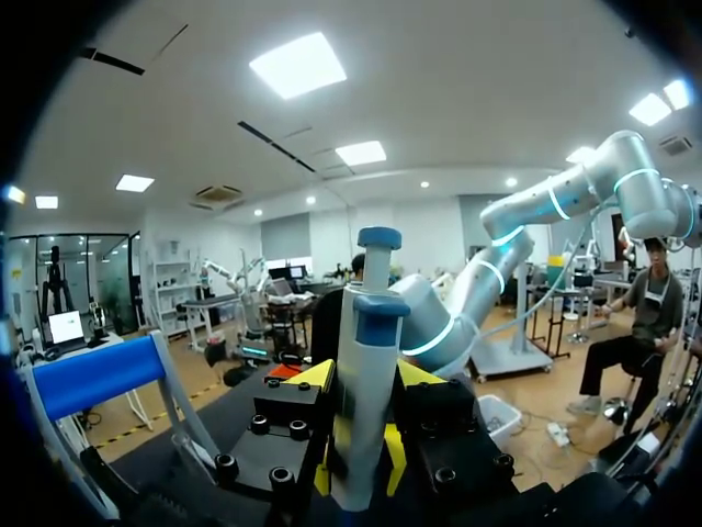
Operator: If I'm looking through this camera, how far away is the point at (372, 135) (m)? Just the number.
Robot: 2.5
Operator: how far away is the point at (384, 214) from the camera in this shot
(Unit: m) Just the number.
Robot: 5.3
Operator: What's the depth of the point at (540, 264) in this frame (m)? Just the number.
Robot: 4.2
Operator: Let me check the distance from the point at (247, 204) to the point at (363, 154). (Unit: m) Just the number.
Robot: 2.6
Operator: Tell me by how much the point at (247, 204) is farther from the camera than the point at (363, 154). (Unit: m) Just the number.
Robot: 1.2
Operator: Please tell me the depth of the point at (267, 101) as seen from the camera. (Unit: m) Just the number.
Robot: 1.5
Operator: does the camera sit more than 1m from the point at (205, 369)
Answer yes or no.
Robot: yes
